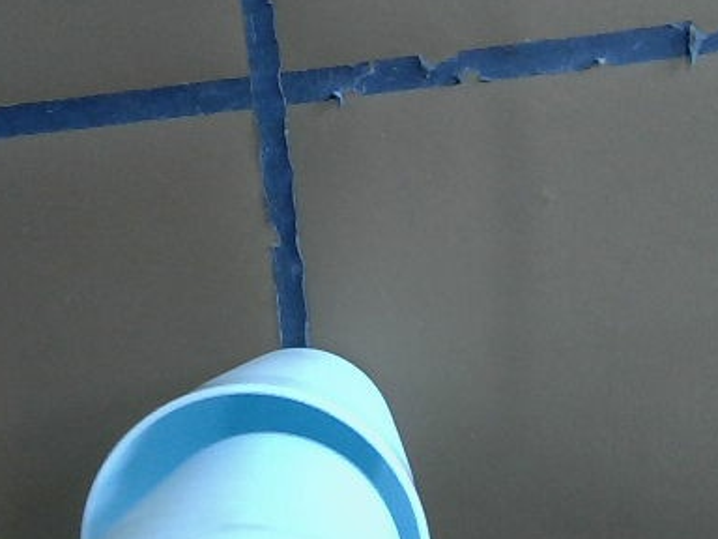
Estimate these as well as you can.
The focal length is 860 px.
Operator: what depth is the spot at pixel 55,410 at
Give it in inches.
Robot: The depth of the spot at pixel 55,410 is 11.0 inches.
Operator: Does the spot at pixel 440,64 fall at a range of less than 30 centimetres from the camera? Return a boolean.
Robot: true
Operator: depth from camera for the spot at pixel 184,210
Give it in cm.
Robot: The estimated depth of the spot at pixel 184,210 from the camera is 26.7 centimetres.
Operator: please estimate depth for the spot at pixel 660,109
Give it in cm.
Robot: In this image, the depth of the spot at pixel 660,109 is roughly 25.3 centimetres.
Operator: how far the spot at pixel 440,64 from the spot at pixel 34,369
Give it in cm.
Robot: Taking depth into account, the spot at pixel 440,64 and the spot at pixel 34,369 are 16.0 centimetres apart.
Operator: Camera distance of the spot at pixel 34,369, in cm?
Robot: Measured from the camera, the spot at pixel 34,369 is 27.7 centimetres away.
